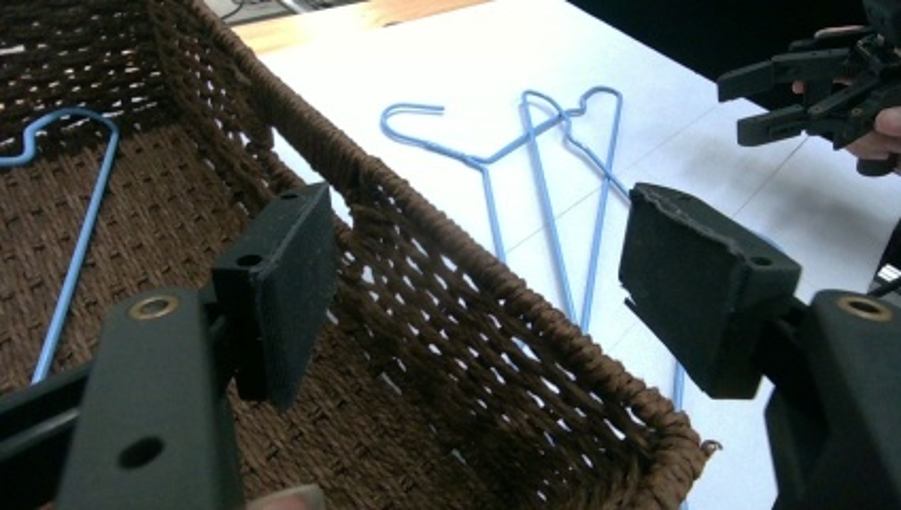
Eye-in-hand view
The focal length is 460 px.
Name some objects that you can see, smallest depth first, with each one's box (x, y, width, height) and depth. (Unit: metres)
brown wicker basket: [0, 0, 706, 510], 0.201 m
blue clothes hanger: [380, 102, 181, 159], 0.372 m

